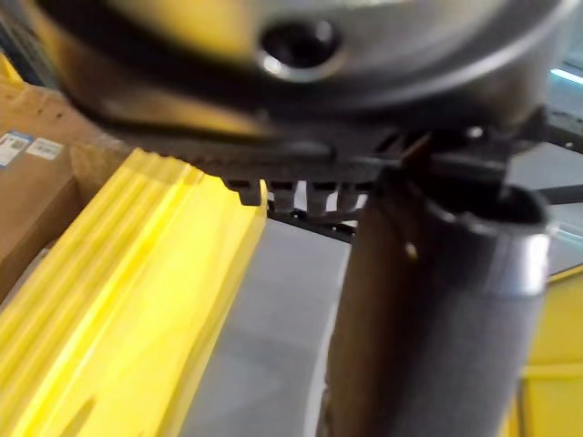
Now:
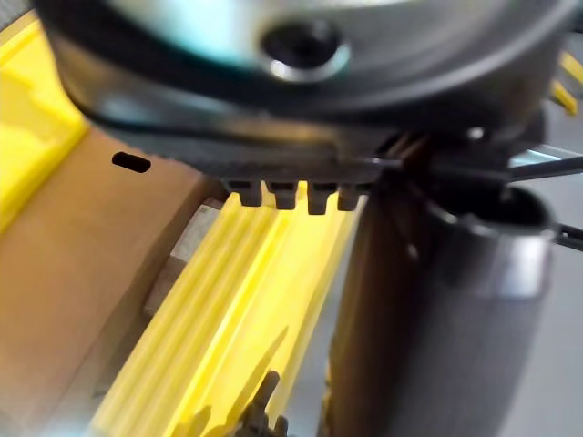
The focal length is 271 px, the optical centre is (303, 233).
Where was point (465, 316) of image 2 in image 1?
on the gripper
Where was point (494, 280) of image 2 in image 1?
moved
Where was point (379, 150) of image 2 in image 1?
on the gripper
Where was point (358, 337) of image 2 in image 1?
on the gripper
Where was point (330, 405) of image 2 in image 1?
on the gripper
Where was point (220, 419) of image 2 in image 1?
out of view
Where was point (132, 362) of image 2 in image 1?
out of view
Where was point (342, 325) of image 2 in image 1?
on the gripper
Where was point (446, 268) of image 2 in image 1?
on the gripper
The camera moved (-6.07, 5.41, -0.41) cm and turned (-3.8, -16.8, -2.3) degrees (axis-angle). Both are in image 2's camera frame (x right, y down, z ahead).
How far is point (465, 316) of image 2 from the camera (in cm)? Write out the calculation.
In image 1: it moves with the camera, so can't triangulate
Depth ≈ 4.3 cm
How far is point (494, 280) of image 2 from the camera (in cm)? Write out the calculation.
In image 1: it moved, so can't triangulate
Depth ≈ 4.1 cm
